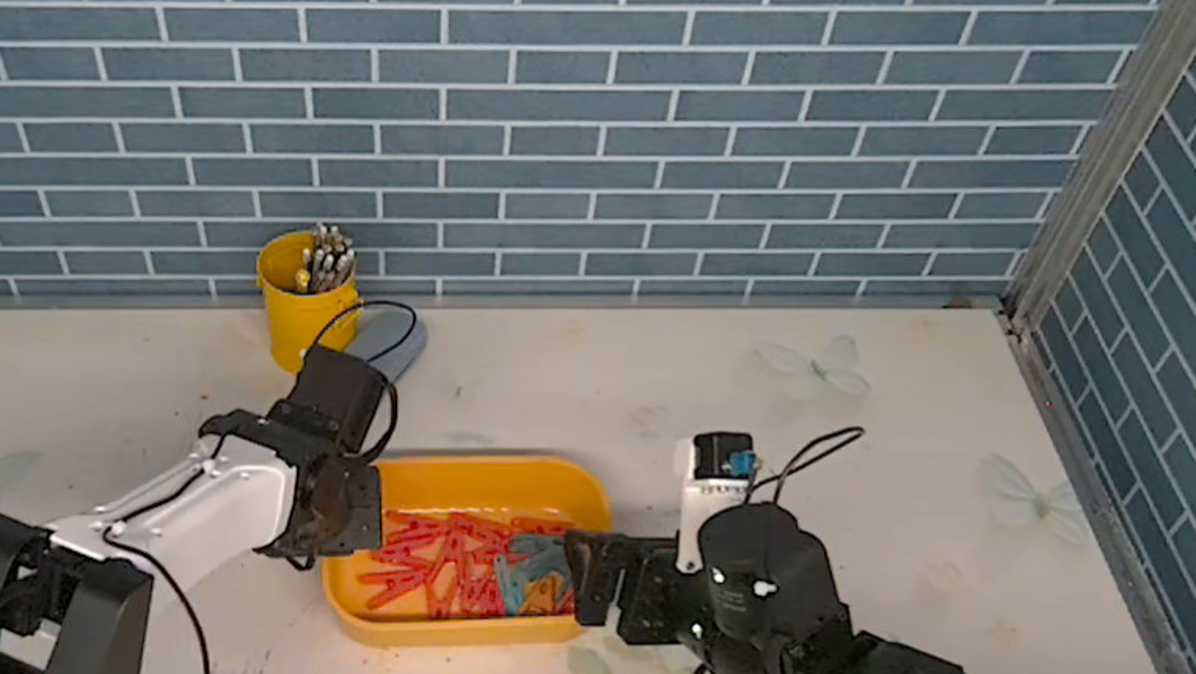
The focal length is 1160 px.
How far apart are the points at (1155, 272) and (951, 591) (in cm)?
35.4
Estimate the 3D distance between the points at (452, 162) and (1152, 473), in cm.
71.6
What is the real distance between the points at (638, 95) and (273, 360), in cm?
44.1
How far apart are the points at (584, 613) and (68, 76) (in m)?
0.678
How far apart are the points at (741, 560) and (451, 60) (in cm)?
58.4
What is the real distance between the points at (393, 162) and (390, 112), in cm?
6.0
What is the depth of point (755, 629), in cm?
65.0
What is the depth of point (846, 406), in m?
1.157
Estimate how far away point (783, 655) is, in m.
0.636
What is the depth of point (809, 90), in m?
1.068
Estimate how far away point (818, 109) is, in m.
1.087
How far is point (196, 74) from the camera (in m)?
1.054
